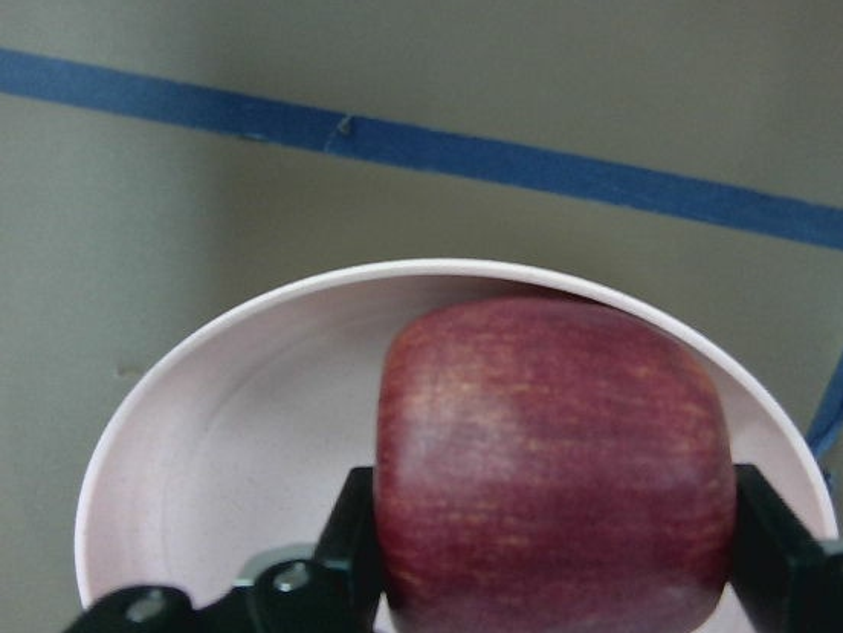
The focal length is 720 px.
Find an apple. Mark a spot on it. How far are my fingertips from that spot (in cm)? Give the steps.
Where the fingertips would meet: at (552, 498), depth ≈ 15.9 cm
Apple: at (555, 486), depth ≈ 12.1 cm
Forward = object depth - fingertip depth = 12.1 - 15.9 = -3.8 cm
Right of the fingertips ≈ -0.2 cm
Down from the fingertips ≈ -1.1 cm
Total distance = sqrt(forward^2 + right^2 + down^2) = sqrt((-3.8)^2 + (-0.2)^2 + (-1.1)^2) = 4.0 cm
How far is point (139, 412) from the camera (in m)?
0.16
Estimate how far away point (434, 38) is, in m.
0.16
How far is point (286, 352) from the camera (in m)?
0.17
